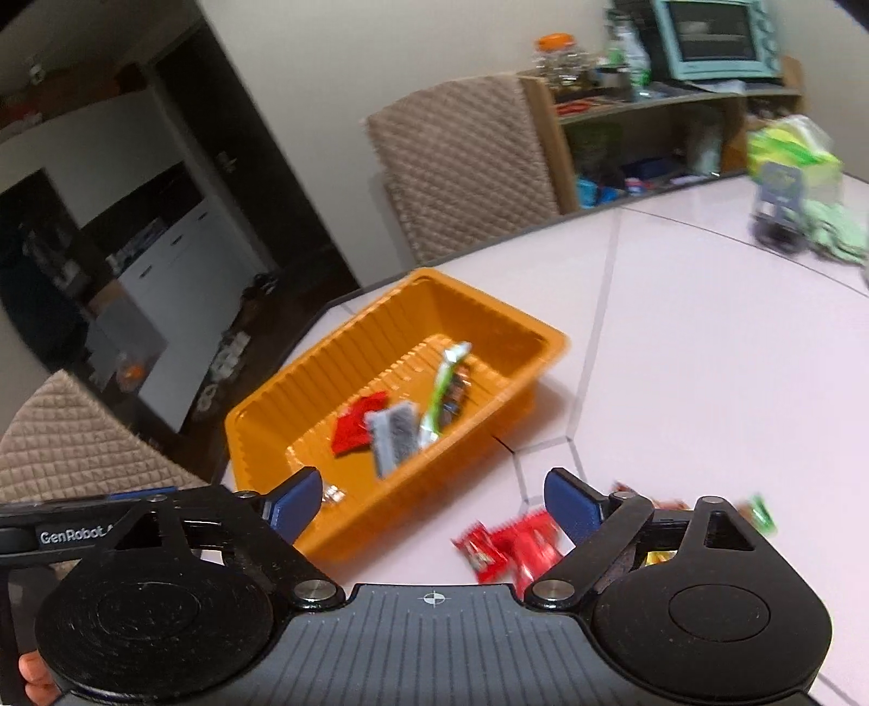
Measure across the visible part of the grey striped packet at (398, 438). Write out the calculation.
True size: about 4.3 cm
Edges: (370, 445), (419, 434)
Apparent size = sqrt((419 - 370)^2 + (445 - 434)^2) = 50 px
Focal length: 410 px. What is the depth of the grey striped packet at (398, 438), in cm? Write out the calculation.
Distance from the camera = focal length * true size / apparent size = 410 * 4.3 / 50 = 35.3 cm
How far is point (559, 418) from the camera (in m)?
0.320
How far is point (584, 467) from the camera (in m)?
0.282
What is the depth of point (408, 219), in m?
1.088
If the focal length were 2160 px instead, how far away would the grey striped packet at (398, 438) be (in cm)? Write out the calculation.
Distance from the camera = focal length * true size / apparent size = 2160 * 4.3 / 50 = 185.8 cm
